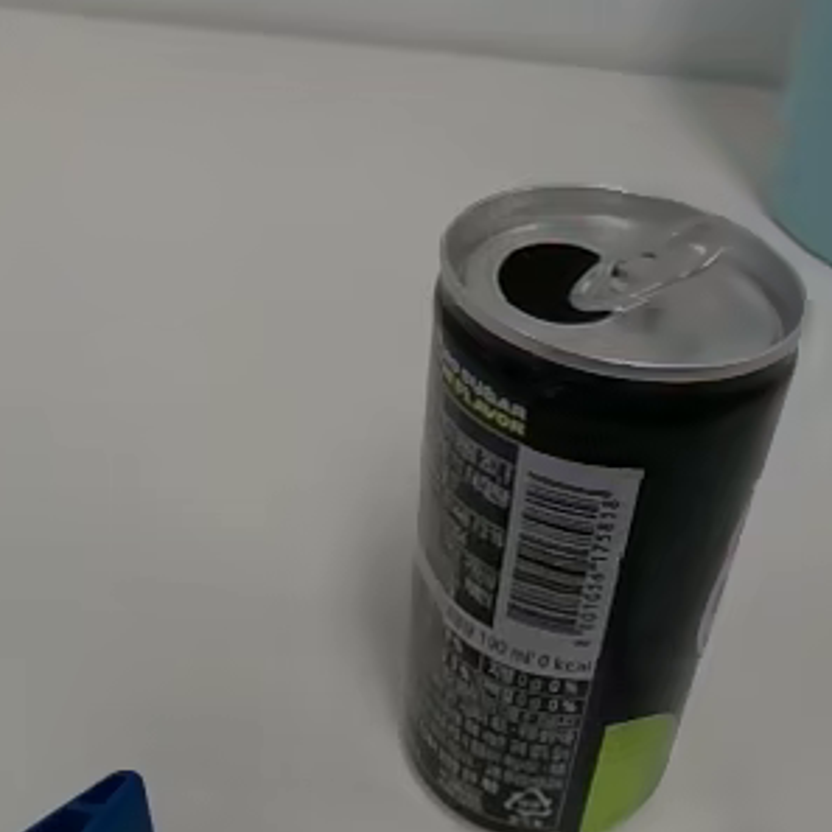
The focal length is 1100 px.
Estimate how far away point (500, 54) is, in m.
0.52
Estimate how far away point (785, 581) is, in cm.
26.4
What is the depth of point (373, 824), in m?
0.20
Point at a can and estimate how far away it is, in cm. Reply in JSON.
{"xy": [603, 418], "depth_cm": 14.0}
